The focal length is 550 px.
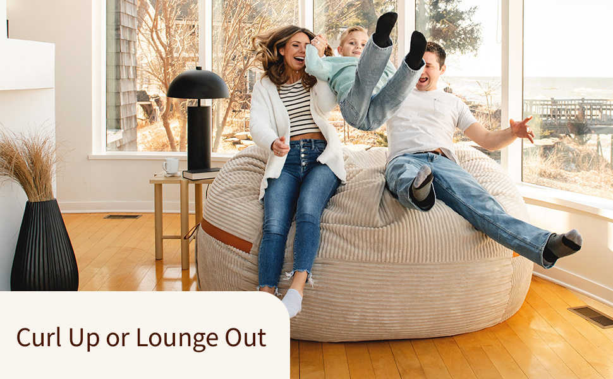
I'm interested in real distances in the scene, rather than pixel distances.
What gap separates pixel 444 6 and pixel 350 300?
96.1 inches

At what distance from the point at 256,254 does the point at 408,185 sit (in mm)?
667

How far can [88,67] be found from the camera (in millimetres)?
4582

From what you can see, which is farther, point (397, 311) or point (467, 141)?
point (467, 141)

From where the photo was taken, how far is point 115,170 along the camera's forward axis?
4711 mm

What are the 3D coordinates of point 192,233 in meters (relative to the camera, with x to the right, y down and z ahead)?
(-0.68, 0.26, 3.32)

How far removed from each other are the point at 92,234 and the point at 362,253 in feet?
8.20

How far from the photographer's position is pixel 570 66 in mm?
3008

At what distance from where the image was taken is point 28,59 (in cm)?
252

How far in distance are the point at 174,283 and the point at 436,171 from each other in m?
1.48

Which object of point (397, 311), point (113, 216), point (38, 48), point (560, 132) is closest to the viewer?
point (397, 311)

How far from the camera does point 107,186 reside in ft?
15.5

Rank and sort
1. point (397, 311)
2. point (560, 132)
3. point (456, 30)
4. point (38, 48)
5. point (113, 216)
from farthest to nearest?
1. point (113, 216)
2. point (456, 30)
3. point (560, 132)
4. point (38, 48)
5. point (397, 311)

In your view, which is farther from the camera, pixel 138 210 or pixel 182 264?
pixel 138 210

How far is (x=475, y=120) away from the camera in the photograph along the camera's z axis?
2752 millimetres

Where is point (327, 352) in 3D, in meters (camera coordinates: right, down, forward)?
(0.08, 0.63, 2.15)

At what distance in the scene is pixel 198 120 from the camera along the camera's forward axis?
3416 mm

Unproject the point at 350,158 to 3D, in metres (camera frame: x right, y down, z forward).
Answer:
(0.24, -0.17, 3.00)

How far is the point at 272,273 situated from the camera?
210 cm

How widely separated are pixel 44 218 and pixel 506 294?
2033 mm

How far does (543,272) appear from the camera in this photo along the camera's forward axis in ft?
10.1

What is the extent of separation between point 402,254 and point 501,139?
856 millimetres

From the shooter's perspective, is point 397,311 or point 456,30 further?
point 456,30
